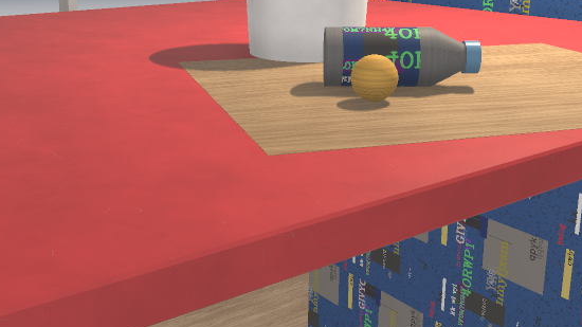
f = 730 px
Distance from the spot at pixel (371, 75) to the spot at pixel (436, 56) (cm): 8
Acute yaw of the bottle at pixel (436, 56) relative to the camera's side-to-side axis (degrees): 0
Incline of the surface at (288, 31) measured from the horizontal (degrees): 87
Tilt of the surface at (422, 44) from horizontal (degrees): 57
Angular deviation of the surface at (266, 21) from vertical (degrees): 3
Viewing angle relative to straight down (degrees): 72
